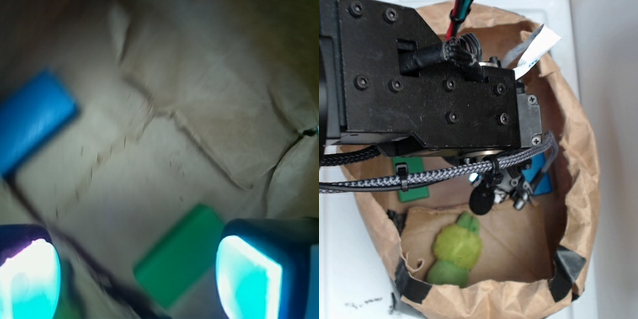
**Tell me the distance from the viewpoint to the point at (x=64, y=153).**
approx. 0.137 m

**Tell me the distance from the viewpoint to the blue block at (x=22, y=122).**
approx. 0.119 m

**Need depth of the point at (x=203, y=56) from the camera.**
approx. 0.155 m

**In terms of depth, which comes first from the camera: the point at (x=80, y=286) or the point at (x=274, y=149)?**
the point at (x=80, y=286)

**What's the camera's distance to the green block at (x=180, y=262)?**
approx. 0.136 m

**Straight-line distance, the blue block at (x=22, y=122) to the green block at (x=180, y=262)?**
approx. 0.128 m

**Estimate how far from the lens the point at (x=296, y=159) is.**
approx. 0.152 m

